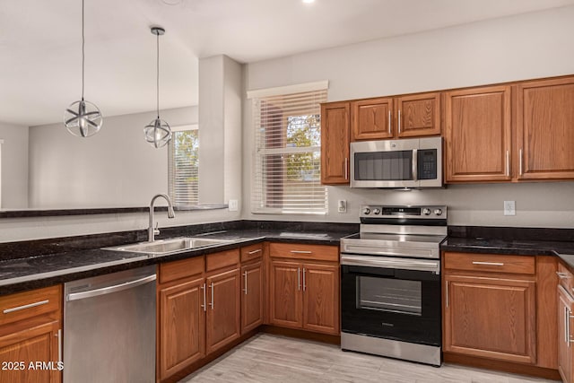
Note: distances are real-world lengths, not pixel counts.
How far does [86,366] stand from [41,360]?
246 mm

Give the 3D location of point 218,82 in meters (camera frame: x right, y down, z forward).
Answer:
(-0.72, -1.14, 4.10)

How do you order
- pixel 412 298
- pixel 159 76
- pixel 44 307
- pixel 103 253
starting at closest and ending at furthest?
pixel 44 307
pixel 103 253
pixel 412 298
pixel 159 76

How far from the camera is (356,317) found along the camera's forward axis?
3096 millimetres

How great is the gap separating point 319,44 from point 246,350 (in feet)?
9.44

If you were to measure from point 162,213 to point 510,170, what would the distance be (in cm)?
275

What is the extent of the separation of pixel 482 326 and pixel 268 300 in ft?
5.58

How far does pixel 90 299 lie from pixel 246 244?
1.41 m

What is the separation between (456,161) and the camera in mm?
3090

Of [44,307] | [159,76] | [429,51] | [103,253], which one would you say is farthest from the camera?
[159,76]

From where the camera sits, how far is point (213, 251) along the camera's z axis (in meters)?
2.84

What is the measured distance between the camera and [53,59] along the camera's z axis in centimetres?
431

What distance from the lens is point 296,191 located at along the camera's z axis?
409 cm

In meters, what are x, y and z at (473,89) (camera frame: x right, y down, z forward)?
(1.44, -0.79, 3.02)

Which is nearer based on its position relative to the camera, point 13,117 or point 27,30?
point 27,30

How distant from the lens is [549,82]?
111 inches

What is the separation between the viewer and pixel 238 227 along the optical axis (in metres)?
4.23

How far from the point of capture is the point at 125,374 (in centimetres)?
217

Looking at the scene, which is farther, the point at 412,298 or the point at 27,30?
the point at 27,30

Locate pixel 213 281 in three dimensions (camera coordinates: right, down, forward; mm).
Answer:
(-534, 655, 2855)

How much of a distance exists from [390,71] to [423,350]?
2414mm

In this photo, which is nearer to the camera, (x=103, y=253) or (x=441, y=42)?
(x=103, y=253)

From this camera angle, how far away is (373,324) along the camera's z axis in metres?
3.04
